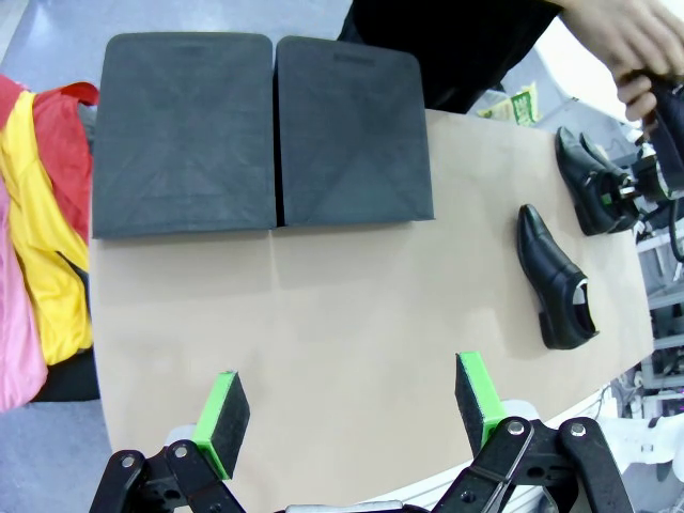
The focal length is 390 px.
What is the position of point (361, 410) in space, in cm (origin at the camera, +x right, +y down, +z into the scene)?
(2.3, 19.5, 48.8)

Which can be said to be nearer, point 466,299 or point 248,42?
point 248,42

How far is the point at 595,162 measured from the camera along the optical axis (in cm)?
72.1

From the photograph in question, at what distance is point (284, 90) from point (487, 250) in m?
0.417

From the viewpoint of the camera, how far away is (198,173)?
405 millimetres

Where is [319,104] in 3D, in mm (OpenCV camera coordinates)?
(-31, -199, 458)

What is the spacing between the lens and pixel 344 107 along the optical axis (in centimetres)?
47.2

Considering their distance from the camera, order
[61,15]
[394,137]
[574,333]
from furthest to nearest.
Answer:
[61,15]
[574,333]
[394,137]

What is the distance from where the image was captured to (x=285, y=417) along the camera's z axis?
17.78 inches

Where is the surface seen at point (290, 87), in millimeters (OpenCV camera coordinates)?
(-66, -217, 442)

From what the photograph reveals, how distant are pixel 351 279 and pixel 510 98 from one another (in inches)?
71.41

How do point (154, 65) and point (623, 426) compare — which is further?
point (623, 426)

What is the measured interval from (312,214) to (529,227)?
40.4 cm

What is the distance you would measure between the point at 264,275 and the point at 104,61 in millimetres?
341

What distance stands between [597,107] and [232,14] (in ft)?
5.710

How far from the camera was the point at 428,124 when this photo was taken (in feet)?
2.137

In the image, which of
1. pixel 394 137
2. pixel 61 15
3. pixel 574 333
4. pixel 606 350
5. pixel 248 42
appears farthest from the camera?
pixel 61 15

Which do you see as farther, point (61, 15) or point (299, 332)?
point (61, 15)

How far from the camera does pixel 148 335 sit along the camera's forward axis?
0.415 m

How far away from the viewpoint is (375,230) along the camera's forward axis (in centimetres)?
56.0

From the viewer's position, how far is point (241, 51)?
415 millimetres

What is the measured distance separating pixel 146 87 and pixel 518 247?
2.079 ft

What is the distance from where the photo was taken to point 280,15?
1.762 meters
